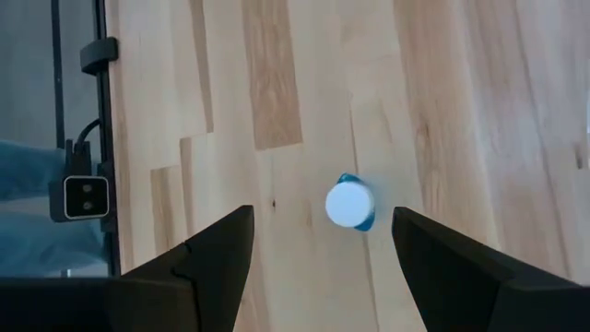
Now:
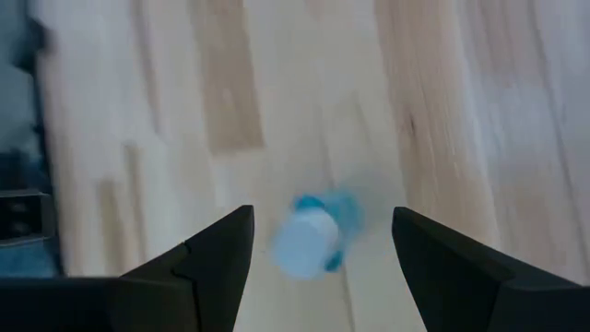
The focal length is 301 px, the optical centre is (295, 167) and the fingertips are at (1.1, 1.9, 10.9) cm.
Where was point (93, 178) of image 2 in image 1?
[150, 168]
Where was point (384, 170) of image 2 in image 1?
[403, 166]
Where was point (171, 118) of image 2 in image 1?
[222, 116]
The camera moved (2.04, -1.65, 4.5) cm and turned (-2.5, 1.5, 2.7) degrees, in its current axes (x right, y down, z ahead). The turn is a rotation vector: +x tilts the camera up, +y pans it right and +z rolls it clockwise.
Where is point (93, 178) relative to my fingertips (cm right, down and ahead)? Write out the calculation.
In image 1: (150, 168)
Lens distortion: small
With the camera's turn undone = (150, 168) rotated by (2.5, -1.5, -2.7) degrees = (140, 162)
Disparity in x = 140 - 93 = 47 px
Pixels from centre = 140 - 295 = -155 px
Depth = (focal length * move right - pixels from centre * move ahead) / disparity = (301 * 2.04 - (-155) * 4.5) / 47 = (614.04 - (-697.5)) / 47 = 1311.54 / 47 = 27.9 cm
Right of the camera ~ -18.9 cm
Down from the camera ~ 1.1 cm
From the fingertips = (right, down, depth) - fingertips = (-18.9, 1.1, 27.9) - (1.1, 1.9, 10.9) = (-20.0, -0.8, 17.0) cm
Would the fingertips close on that exact spot? no
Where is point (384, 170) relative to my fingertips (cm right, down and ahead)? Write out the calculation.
In image 1: (403, 166)
Lens distortion: small
With the camera's turn undone = (403, 166) rotated by (2.5, -1.5, -2.7) degrees = (394, 148)
Disparity in y = 148 - 170 = -22 px
Pixels from centre = 148 - 167 = -19 px
Depth = (focal length * move down - pixels from centre * move ahead) / disparity = (301 * (-1.65) - (-19) * 4.5) / (-22) = (-496.65 - (-85.5)) / (-22) = -411.15 / (-22) = 18.7 cm
Right of the camera = (x - centre x) * depth / focal length = (384 - 295) * 18.7 / 301 = 5.5 cm
Down from the camera = (y - centre y) * depth / focal length = (170 - 167) * 18.7 / 301 = 0.2 cm
From the fingertips = (right, down, depth) - fingertips = (5.5, 0.2, 18.7) - (1.1, 1.9, 10.9) = (4.4, -1.7, 7.8) cm
Would the fingertips close on that exact spot? no
